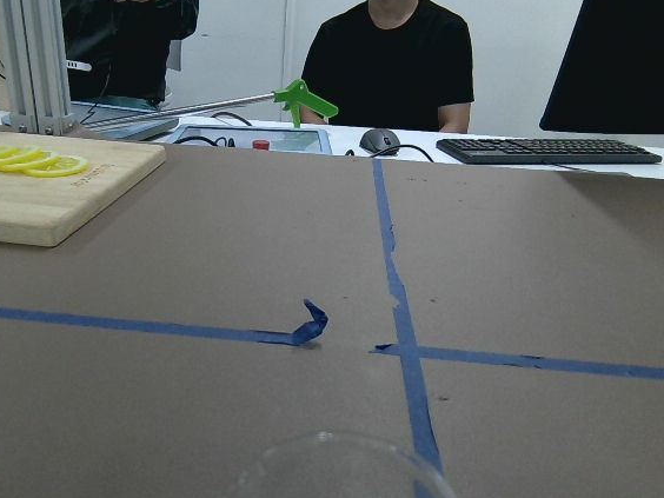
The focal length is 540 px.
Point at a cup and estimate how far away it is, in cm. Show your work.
Position in the image: (325, 485)
Endpoints: (232, 485), (447, 485)
Size in the image = 447 − 232 = 215 px
Real size ≈ 8.3 cm
Depth = focal length × real size / size in the image = 540 × 8.3 / 215 = 20.8 cm
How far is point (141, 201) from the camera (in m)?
0.48
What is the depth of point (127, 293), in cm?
33.2
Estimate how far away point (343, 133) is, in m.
1.24
